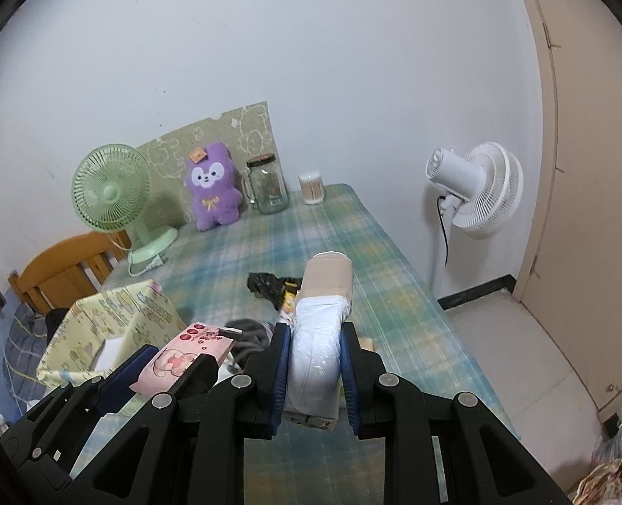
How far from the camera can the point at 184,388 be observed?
0.320 feet

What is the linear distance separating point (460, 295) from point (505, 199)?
0.751 metres

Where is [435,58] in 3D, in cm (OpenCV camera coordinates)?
(37.4, -59.9, 56.1)

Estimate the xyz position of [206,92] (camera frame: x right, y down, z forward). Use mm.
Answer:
(-277, -430, 562)

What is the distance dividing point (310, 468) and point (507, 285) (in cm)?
143.4

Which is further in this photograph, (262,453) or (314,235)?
(314,235)

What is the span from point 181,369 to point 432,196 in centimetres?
87.8

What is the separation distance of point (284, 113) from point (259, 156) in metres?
0.145

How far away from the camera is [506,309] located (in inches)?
40.80

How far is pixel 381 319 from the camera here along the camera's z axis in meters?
0.302

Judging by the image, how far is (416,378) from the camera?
0.225 m

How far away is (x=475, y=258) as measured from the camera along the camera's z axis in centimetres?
99.8

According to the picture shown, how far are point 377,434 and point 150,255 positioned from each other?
701 mm

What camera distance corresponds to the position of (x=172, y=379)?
117 millimetres

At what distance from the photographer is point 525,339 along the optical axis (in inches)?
33.97

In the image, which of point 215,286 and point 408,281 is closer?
point 408,281

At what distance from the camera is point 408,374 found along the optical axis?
23.1cm

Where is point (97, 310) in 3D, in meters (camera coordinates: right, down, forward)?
(-0.339, 0.087, 0.304)

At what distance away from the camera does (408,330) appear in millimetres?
278

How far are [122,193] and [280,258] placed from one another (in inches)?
16.06

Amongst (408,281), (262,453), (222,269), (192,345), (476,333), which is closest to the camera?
(192,345)

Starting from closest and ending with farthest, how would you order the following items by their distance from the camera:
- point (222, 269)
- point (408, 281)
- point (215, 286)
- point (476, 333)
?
point (408, 281)
point (215, 286)
point (222, 269)
point (476, 333)

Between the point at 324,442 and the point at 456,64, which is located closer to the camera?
the point at 324,442
